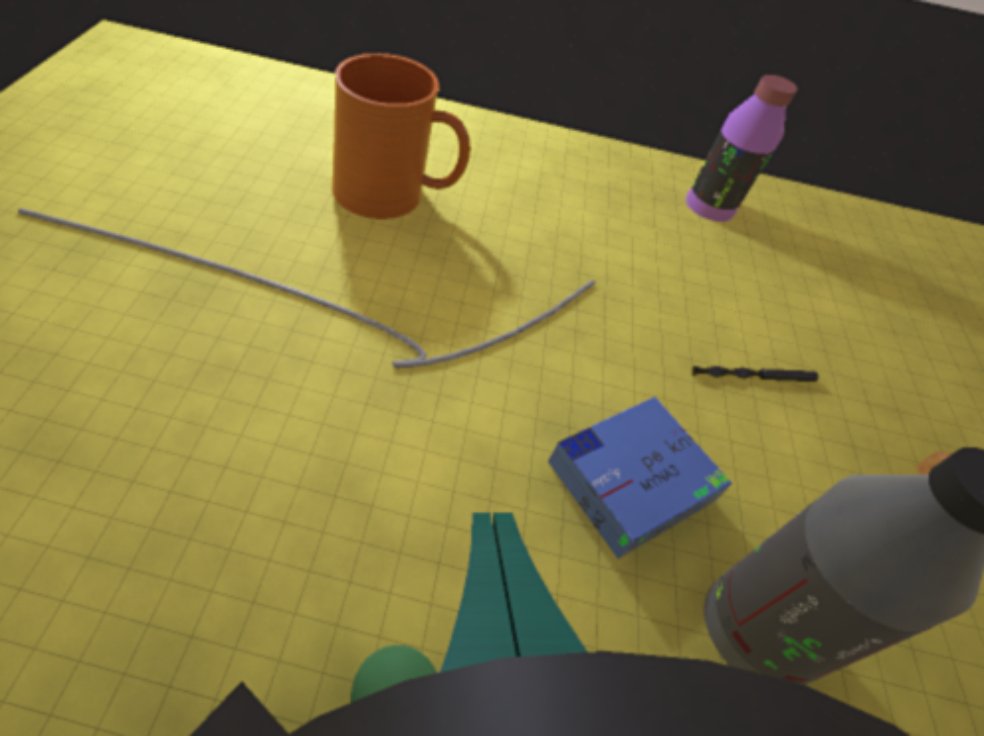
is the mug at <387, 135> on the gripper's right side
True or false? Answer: False
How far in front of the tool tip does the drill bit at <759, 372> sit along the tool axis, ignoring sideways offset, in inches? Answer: 14.1
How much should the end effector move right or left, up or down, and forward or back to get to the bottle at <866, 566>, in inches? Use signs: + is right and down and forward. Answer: 6.4, 3.2, 4.8
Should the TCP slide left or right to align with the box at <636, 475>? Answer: right
